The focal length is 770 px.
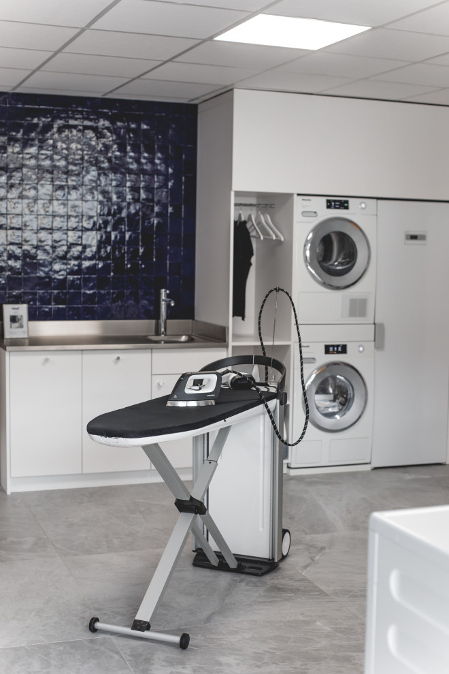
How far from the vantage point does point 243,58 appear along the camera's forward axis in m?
4.14

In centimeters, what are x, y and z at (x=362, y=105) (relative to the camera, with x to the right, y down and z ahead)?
(92, -153, 512)

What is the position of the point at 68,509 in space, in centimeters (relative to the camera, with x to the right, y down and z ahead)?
(-90, 99, 444)

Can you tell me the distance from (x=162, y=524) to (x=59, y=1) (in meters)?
2.62

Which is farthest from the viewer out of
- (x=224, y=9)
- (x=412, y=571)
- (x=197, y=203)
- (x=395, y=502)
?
(x=197, y=203)

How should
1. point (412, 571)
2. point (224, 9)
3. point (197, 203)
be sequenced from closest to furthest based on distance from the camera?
point (412, 571) → point (224, 9) → point (197, 203)

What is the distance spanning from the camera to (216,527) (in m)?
3.39

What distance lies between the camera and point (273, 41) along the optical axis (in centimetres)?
383

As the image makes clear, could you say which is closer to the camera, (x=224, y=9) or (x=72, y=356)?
(x=224, y=9)

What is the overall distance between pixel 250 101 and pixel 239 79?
0.26 meters

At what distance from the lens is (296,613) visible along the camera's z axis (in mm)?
3123

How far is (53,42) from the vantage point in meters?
3.91

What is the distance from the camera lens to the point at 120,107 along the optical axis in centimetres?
535

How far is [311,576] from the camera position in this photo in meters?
3.50

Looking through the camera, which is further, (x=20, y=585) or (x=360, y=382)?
(x=360, y=382)

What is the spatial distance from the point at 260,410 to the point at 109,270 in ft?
8.12

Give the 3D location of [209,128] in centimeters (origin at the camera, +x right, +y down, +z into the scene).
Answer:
(-11, -143, 531)

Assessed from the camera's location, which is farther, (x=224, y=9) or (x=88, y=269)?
(x=88, y=269)

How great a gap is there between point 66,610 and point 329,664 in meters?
1.09

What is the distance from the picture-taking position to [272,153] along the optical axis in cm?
496

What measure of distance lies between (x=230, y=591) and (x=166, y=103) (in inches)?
137

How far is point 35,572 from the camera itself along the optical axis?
3.50 meters

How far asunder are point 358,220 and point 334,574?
253 centimetres
